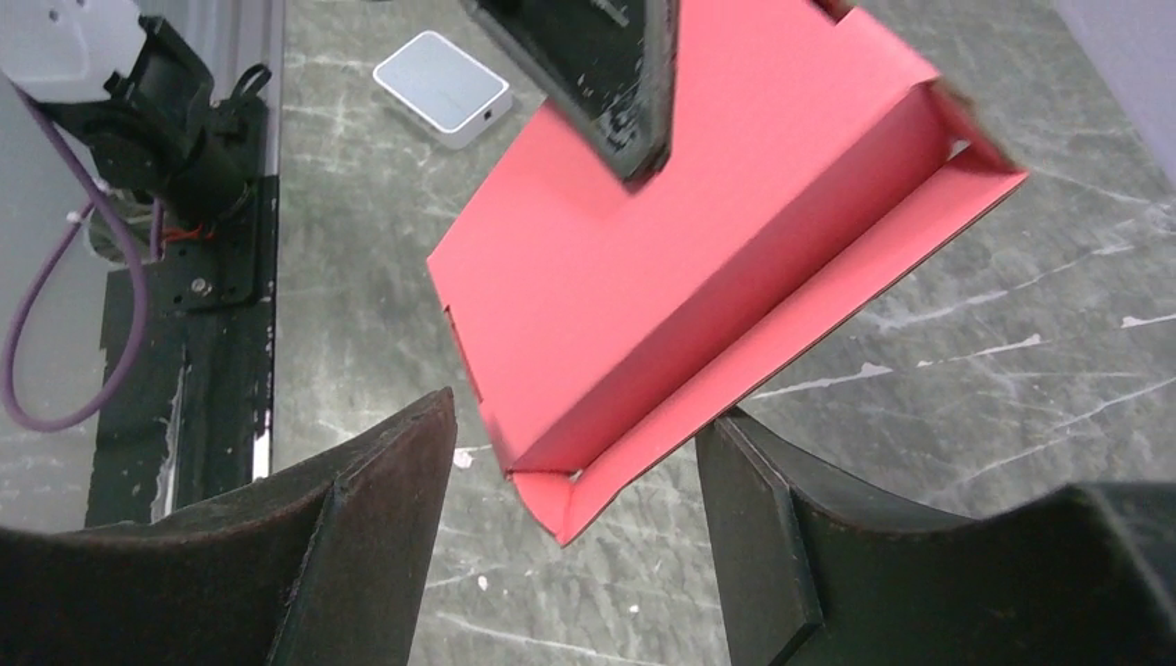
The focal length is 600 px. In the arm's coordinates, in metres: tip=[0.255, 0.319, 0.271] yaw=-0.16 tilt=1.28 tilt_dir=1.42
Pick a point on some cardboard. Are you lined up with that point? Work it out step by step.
Cardboard: at (634, 299)
Spot straight below the gripper: (575, 405)
Offset right in the image ≈ 0.015 m
Offset up in the image ≈ 0.017 m
Image right, in the arm's axes = (cos(yaw), sin(yaw)) = (cos(-0.16), sin(-0.16)) = (0.987, -0.159)
Image up, in the arm's axes = (-sin(yaw), cos(yaw)) = (0.159, 0.987)
Move = offset right * image right + offset up * image up = 0.015 * (0.987, -0.159) + 0.017 * (0.159, 0.987) = (0.018, 0.014) m
New position = tip + move = (0.255, 0.319) + (0.018, 0.014) = (0.273, 0.333) m
Length of the move = sqrt(0.018^2 + 0.014^2) = 0.023 m
Lined up (within 0.02 m)? 0.023 >= 0.02, so no
